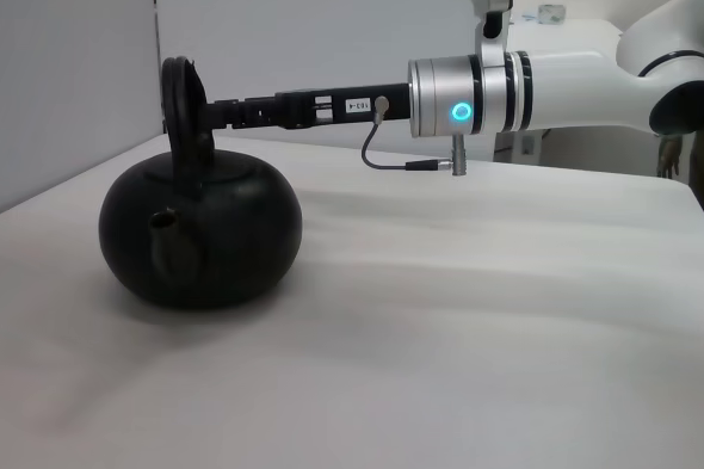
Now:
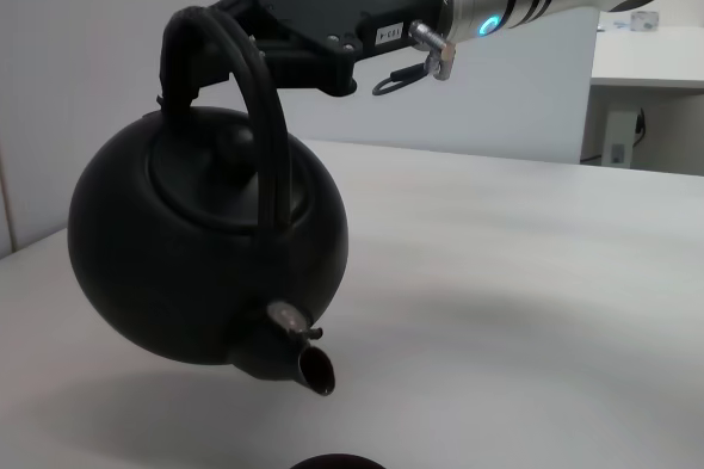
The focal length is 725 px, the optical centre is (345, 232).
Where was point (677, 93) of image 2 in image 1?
hidden
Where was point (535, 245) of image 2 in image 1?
[453, 249]
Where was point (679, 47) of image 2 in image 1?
[584, 40]
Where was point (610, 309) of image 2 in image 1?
[528, 316]
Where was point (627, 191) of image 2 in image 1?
[540, 190]
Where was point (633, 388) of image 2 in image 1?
[552, 400]
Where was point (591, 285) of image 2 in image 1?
[509, 291]
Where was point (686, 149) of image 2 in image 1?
[592, 141]
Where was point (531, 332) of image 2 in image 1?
[452, 343]
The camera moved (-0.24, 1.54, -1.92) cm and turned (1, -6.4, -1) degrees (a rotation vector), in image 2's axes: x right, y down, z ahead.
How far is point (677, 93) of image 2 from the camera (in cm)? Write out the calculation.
Match in image 1: hidden, so can't triangulate
Depth by eye ≈ 171.1 cm
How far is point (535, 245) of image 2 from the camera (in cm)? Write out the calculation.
Match in image 1: (453, 249)
Lens distortion: small
Corrected for the turn = (453, 249) rotated by (-1, 6.4, 1) degrees = (537, 265)
Disparity in y = 265 - 245 = 20 px
Pixels from centre = 265 - 232 = 33 px
Depth = (focal length · move down - pixels from centre · move ahead) / disparity = (725 · 1.54 - 33 · (-1.92)) / 20 = (1116.5 - (-63.36)) / 20 = 1179.86 / 20 = 59.0 cm
